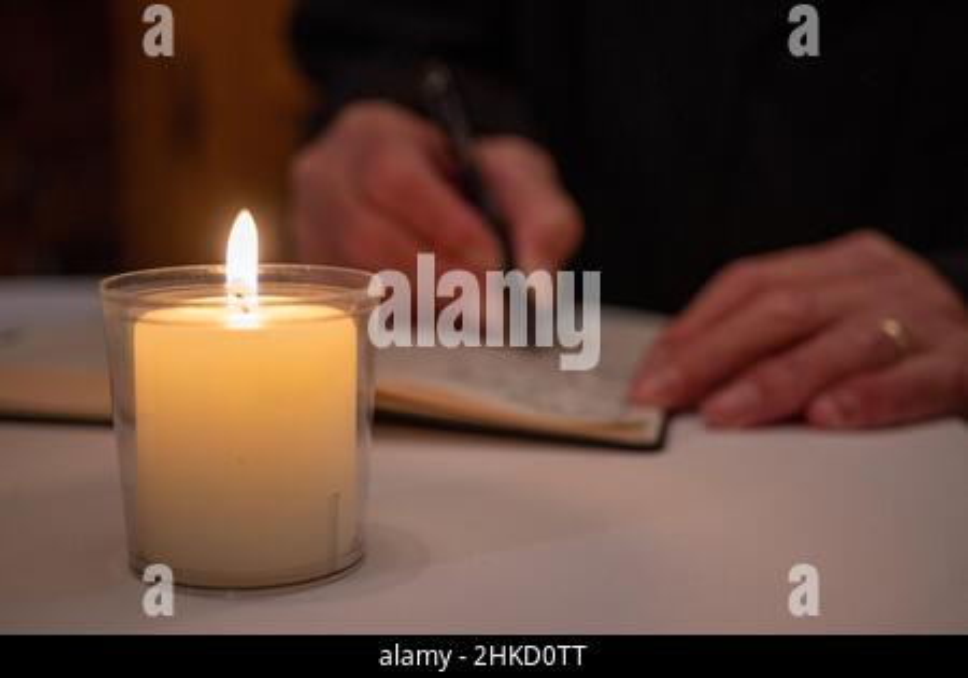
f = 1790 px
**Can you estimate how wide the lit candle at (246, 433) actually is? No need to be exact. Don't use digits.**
Five centimetres

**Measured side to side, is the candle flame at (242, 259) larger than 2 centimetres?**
No

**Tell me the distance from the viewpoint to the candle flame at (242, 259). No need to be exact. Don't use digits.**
Forty-four centimetres

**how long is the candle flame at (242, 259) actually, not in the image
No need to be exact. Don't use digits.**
Two centimetres

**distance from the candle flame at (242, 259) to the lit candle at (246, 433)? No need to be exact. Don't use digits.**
Five centimetres

